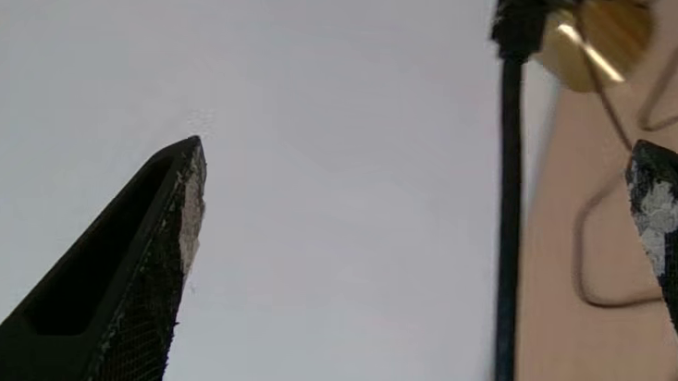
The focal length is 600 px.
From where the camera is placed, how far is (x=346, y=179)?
538mm

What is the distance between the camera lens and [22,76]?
409 millimetres

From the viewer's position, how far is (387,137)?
1.864 ft

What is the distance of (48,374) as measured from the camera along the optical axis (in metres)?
0.070

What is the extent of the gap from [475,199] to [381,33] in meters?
0.194

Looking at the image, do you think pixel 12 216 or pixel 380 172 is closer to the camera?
pixel 12 216

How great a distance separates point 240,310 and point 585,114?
1.437 ft

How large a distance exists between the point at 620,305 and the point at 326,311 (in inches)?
10.21

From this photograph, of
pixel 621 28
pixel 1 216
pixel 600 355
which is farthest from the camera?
pixel 621 28

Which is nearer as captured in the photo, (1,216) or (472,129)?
(1,216)

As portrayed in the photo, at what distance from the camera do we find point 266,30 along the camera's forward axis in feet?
1.685

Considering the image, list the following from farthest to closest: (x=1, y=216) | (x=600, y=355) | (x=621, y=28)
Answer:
(x=621, y=28)
(x=600, y=355)
(x=1, y=216)

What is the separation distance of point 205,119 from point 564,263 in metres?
0.371

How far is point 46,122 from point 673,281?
1.331ft

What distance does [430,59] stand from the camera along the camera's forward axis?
2.000ft

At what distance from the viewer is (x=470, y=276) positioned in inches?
23.78

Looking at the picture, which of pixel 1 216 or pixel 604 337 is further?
pixel 604 337

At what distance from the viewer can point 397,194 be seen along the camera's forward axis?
56.7 centimetres

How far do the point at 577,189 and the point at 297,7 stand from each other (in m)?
0.341

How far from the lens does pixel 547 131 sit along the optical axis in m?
0.693

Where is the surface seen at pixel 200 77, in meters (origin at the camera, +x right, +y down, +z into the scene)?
(-0.109, -0.089, 0.477)

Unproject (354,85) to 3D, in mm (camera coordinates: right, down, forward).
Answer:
(15, -97, 556)

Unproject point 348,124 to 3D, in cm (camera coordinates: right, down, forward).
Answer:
(0.9, -6.0, 54.6)
